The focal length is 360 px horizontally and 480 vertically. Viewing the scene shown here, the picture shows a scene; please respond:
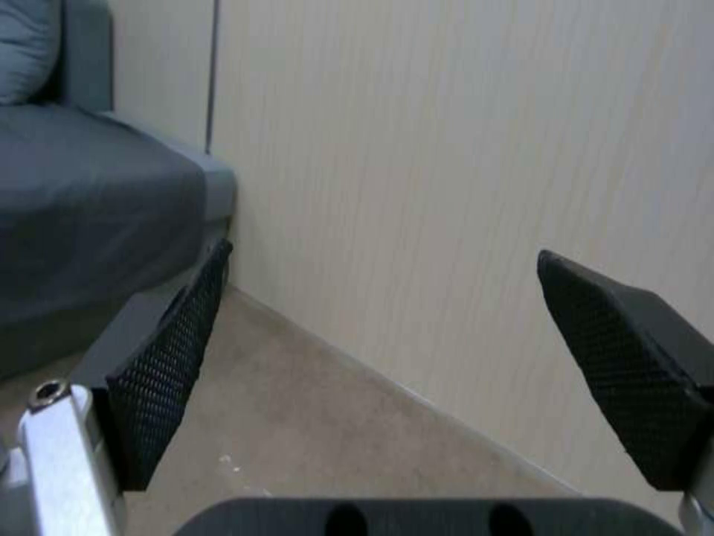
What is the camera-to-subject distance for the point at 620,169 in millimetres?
685

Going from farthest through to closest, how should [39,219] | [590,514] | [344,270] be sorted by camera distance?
[344,270] > [39,219] > [590,514]

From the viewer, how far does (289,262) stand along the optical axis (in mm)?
1029

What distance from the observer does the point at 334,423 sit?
79.5 centimetres

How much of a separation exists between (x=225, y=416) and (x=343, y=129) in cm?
55.9

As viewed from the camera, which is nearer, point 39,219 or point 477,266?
point 39,219

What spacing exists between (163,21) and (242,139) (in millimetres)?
376

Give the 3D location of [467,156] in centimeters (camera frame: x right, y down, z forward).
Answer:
(23.6, -18.5, 79.3)

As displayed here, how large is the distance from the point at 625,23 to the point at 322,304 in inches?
31.17

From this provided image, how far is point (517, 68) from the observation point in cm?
72.8

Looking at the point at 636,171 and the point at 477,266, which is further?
the point at 477,266

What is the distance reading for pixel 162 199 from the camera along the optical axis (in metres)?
0.82

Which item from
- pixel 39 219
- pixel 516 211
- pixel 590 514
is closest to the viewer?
pixel 590 514

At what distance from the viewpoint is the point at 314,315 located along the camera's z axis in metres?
1.02

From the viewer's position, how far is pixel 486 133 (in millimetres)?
771

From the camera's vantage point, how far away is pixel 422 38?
79.1cm

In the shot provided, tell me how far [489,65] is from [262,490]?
0.76 metres

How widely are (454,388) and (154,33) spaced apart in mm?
1155

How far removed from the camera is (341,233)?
94.8 cm

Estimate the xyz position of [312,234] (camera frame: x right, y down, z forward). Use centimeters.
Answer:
(-12.4, -7.1, 98.4)

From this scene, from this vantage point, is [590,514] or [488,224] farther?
[488,224]

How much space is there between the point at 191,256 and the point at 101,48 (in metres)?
0.65

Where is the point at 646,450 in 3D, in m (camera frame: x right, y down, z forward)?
(0.066, 0.031, 0.083)
